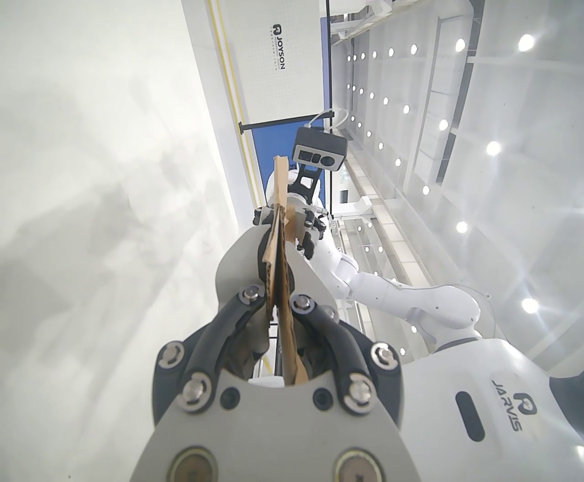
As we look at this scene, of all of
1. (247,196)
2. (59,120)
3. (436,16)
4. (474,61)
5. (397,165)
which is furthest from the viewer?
(397,165)

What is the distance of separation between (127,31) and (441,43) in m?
6.077

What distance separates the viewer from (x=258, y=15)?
2.051m

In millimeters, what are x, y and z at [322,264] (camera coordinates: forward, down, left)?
(512, 47, -102)

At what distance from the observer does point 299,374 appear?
0.091m

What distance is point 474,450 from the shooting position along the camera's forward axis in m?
0.271

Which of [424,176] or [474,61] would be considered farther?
[424,176]

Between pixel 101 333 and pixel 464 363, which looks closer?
pixel 101 333

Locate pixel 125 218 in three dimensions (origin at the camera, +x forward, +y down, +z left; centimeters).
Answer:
(24.9, -3.0, 17.9)

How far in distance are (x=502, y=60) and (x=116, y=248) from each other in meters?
5.307

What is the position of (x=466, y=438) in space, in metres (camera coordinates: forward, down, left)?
(0.285, 0.284, -0.274)

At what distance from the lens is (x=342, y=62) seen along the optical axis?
6055 mm

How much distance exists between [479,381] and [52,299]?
55.0cm

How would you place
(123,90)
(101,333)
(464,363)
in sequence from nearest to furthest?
(101,333)
(123,90)
(464,363)

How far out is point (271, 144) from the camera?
289.0cm

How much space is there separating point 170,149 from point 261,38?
8.889 feet

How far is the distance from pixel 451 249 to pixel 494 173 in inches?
65.35

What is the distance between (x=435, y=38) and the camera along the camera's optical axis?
12.795 feet

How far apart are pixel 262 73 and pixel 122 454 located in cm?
303.6

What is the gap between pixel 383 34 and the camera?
5.180 metres

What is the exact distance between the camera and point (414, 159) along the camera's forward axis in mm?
5172

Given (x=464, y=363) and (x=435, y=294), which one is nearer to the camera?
(x=464, y=363)

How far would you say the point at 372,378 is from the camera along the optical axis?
6.4cm
